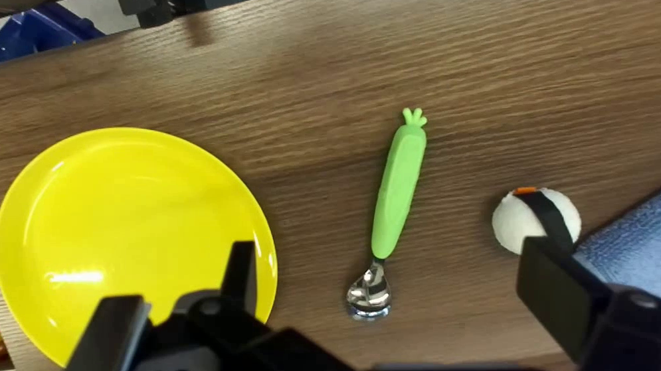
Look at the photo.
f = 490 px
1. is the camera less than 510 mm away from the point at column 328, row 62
Yes
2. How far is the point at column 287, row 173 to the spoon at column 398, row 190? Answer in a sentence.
The distance of the point at column 287, row 173 from the spoon at column 398, row 190 is about 73 mm.
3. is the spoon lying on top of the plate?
No, the spoon is on the wood-grain surface to the right of the plate.
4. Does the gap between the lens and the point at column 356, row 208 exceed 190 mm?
Yes
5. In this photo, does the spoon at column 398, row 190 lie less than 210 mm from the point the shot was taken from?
No
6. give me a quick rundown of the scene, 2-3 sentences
A wood-grain surface seen from above, with a round plate on the left, a spoon in the middle and a small white item with a black band on the right. Some blue fabric sits at the right edge and a dark blue object is in the top left corner. Black gripper parts show along the bottom of the frame.
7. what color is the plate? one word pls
Yellow
